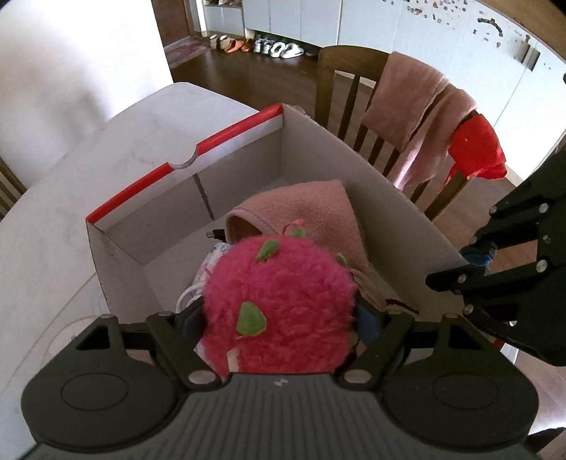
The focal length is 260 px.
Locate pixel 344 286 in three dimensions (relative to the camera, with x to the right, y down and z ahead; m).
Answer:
(0.032, 0.025, 0.128)

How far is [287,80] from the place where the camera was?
1.74m

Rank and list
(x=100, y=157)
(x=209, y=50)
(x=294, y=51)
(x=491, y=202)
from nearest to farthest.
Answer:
(x=100, y=157) → (x=491, y=202) → (x=294, y=51) → (x=209, y=50)

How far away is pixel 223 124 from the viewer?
37.8 centimetres

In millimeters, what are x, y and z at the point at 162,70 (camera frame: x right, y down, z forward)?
(-569, -799, 1011)

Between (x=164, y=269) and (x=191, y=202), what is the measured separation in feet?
0.27

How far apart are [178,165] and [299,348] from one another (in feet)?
0.56

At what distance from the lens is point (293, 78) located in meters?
1.76

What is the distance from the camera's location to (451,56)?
1056 mm

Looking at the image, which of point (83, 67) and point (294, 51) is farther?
point (294, 51)

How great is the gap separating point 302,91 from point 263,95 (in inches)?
10.76

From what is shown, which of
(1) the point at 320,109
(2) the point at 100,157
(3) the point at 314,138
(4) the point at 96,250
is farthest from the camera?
(1) the point at 320,109

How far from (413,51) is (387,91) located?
50.35 inches

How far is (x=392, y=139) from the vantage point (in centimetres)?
56.2

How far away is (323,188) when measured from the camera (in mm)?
201

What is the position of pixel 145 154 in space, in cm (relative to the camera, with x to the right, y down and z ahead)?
(-20.5, -12.3, 35.5)

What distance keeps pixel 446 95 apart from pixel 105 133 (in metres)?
0.67

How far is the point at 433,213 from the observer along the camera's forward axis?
60.7 cm

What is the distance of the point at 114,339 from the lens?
0.233 feet

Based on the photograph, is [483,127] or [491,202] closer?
[483,127]

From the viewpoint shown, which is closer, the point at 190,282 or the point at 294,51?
the point at 190,282

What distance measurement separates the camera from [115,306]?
15.1cm

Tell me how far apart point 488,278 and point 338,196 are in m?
0.12
